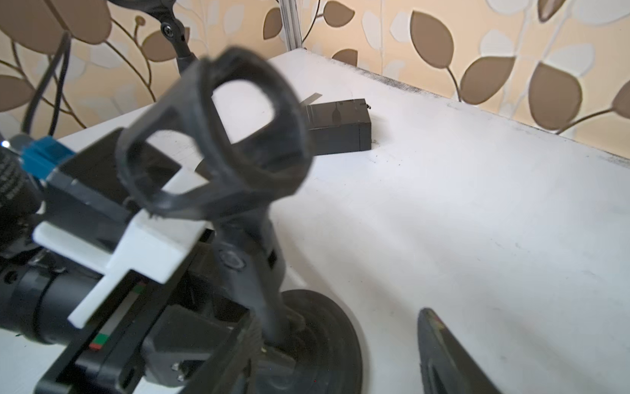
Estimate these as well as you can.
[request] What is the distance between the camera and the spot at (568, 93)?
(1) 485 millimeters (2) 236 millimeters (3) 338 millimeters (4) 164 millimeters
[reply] (3)
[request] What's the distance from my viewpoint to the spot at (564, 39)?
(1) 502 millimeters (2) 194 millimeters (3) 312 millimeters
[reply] (3)
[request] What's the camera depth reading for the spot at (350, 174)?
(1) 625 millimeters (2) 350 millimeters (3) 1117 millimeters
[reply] (2)
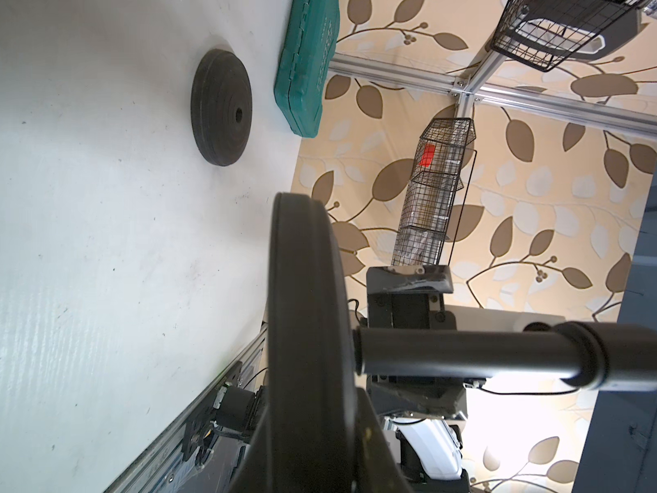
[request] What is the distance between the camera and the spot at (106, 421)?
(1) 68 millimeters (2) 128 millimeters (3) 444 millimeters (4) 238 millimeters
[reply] (4)
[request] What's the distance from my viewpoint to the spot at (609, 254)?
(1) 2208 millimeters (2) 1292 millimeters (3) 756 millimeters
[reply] (3)
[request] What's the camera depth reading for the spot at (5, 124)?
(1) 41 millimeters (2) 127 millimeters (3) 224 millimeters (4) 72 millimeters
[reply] (2)
